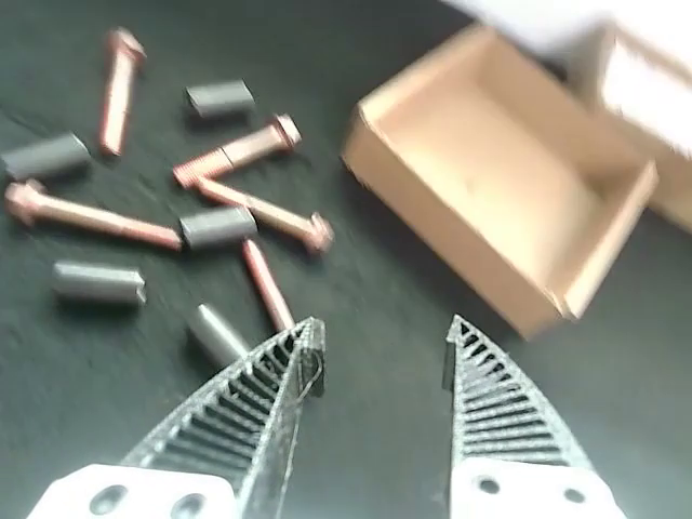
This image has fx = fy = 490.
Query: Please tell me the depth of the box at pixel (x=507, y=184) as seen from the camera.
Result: Close to 13.5in.
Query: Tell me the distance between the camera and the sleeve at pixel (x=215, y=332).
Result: Looks like 8.7in.
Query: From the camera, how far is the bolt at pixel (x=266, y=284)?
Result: 9.6in from the camera.
